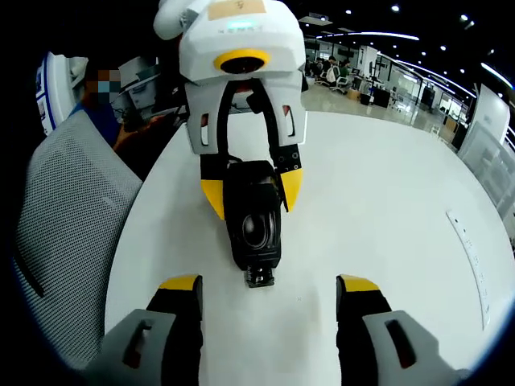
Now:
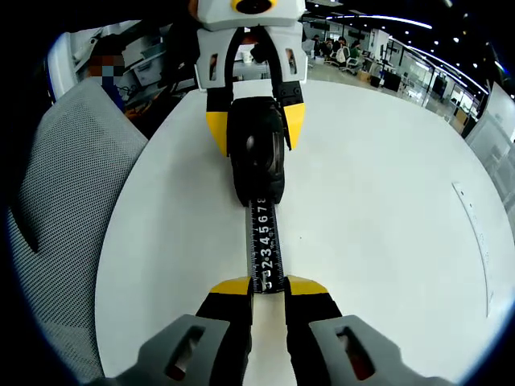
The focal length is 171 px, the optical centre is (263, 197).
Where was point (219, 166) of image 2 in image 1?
[215, 221]
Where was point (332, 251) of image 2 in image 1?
[327, 304]
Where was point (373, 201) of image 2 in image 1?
[367, 250]
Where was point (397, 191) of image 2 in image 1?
[391, 234]
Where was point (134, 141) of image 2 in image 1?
[128, 182]
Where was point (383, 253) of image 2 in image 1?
hidden
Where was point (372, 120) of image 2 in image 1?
[367, 154]
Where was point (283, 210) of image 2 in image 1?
[281, 269]
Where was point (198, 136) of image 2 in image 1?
[192, 182]
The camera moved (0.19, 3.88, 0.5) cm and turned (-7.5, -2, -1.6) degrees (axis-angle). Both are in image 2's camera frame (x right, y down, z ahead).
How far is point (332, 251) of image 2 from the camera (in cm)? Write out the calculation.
In image 1: (327, 304)
Lens distortion: too large to triangulate
Depth ~ 13.6 cm
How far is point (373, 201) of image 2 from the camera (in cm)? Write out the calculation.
In image 1: (367, 250)
Lens distortion: too large to triangulate
Depth ~ 16.5 cm
